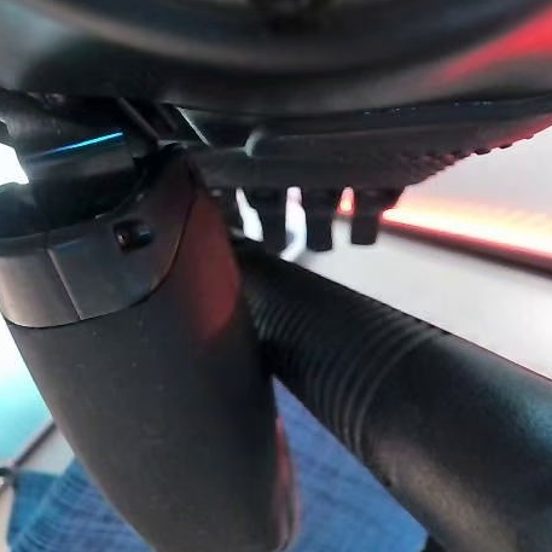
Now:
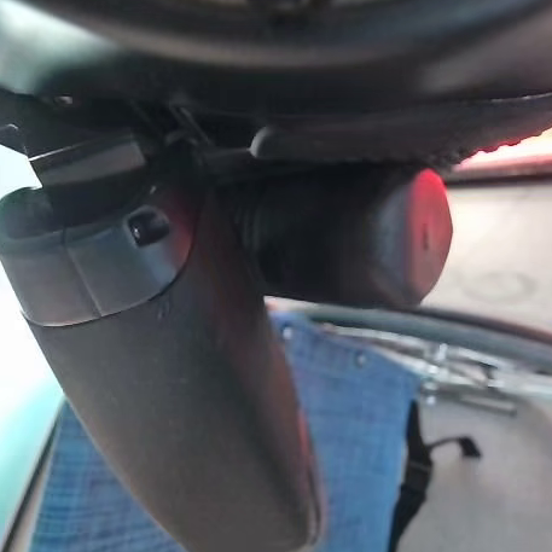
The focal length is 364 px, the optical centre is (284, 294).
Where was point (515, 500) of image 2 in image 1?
out of view
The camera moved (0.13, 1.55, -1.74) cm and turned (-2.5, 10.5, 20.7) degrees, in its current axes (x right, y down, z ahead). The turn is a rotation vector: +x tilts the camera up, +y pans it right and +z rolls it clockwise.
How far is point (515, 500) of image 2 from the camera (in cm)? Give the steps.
In image 1: out of view, so can't triangulate
Depth by eye: about 60.5 cm
